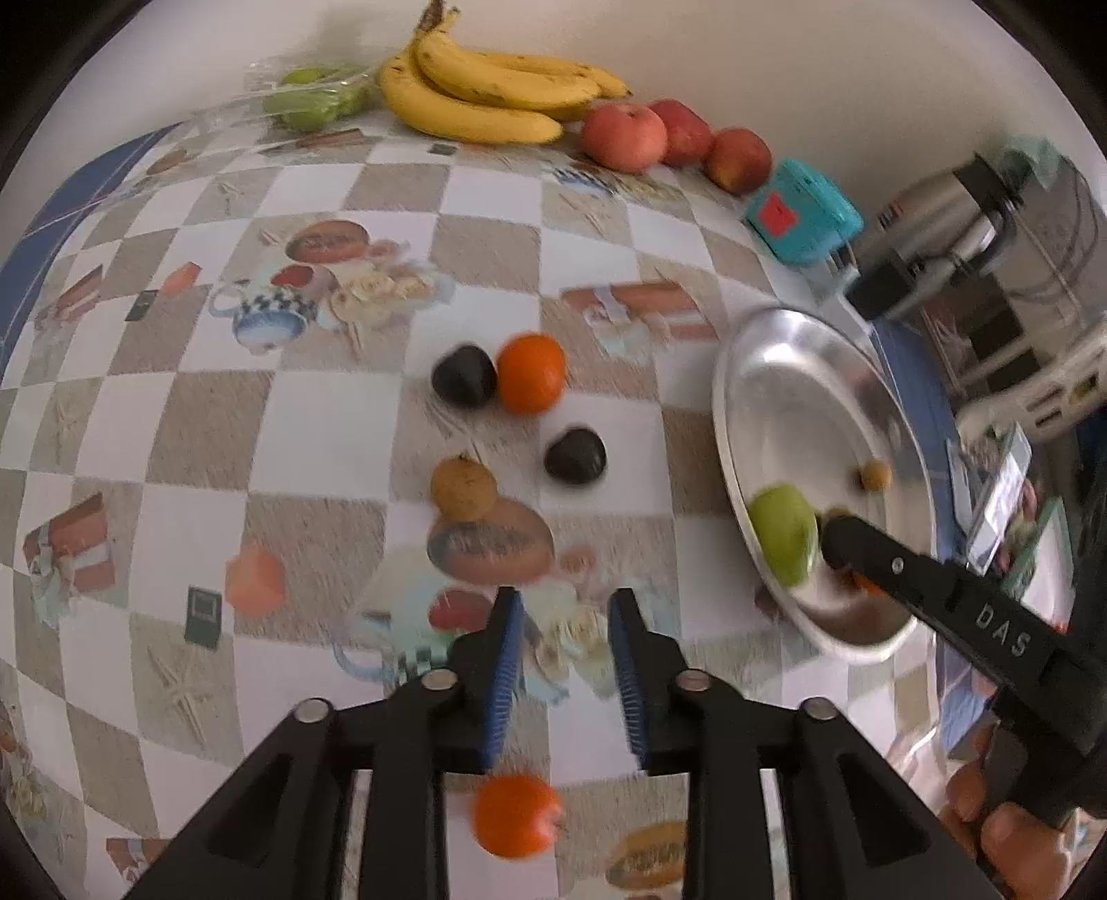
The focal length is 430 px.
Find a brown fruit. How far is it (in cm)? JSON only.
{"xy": [463, 489], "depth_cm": 15.7}
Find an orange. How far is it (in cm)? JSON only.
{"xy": [515, 815], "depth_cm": 11.6}
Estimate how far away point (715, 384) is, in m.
0.20
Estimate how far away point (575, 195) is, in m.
0.26
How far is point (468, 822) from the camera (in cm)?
13.3
